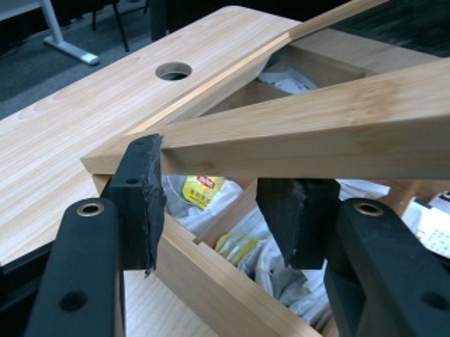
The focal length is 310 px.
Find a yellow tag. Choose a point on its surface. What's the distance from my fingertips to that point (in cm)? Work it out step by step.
Where the fingertips would meet: pixel (216, 174), depth ~ 11.2 cm
Yellow tag: pixel (201, 186), depth ~ 20.7 cm
Forward = object depth - fingertip depth = 20.7 - 11.2 = 9.5 cm
Right of the fingertips ~ -0.2 cm
Down from the fingertips ~ 1.0 cm
Straight-line distance = sqrt(forward**2 + right**2 + down**2) = sqrt(9.5**2 + (-0.2)**2 + 1.0**2) = 9.6 cm
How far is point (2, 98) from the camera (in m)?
1.528
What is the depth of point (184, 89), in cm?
38.2
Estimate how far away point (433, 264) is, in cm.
5.5
